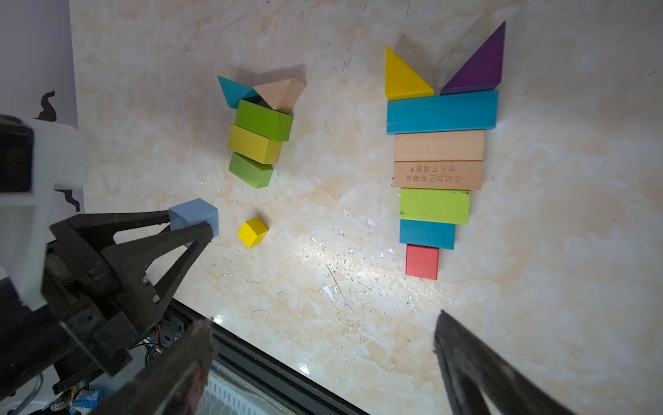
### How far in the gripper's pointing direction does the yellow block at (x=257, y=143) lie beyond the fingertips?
0.215 m or so.

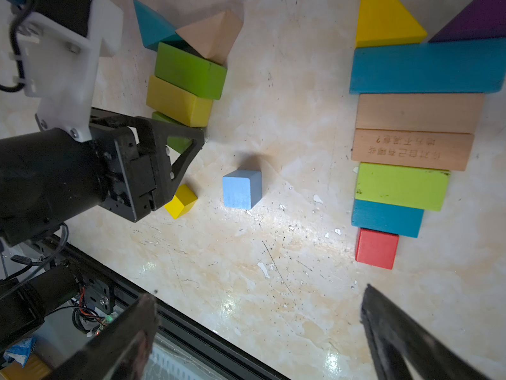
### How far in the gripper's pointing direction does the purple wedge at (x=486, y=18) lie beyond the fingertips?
0.087 m or so.

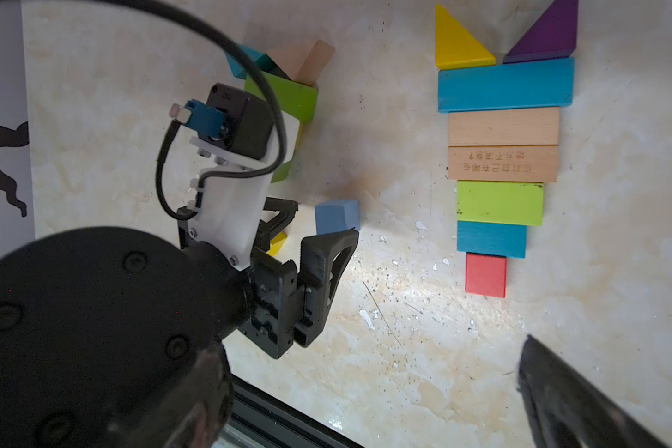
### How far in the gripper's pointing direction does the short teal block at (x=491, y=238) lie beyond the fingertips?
0.138 m or so.

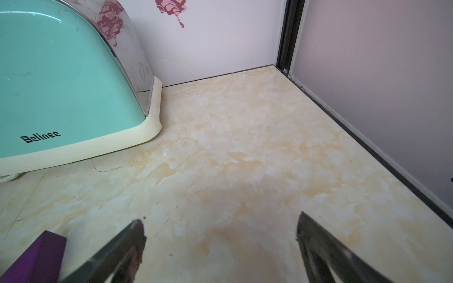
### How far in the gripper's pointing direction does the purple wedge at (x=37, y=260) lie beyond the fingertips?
0.019 m or so.

